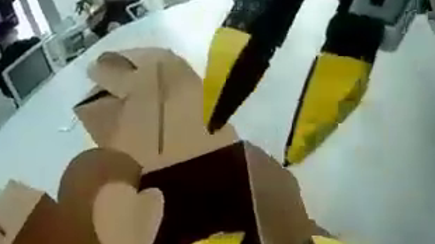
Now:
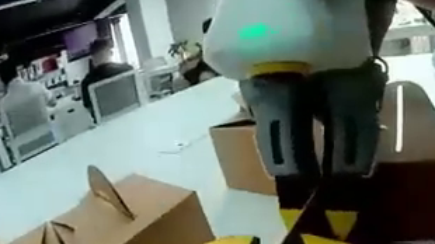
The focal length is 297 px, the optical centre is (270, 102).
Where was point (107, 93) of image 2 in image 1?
[20, 73]
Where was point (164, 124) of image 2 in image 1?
[65, 97]
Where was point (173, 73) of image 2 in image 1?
[83, 31]
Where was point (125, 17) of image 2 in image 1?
out of view
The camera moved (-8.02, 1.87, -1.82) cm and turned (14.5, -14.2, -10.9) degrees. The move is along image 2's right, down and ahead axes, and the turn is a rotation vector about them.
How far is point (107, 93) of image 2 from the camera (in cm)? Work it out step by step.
In image 1: (20, 73)
Lens distortion: too large to triangulate
Depth ~ 210.0 cm
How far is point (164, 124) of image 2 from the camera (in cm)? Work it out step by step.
In image 1: (65, 97)
Lens distortion: too large to triangulate
Depth ~ 75.2 cm
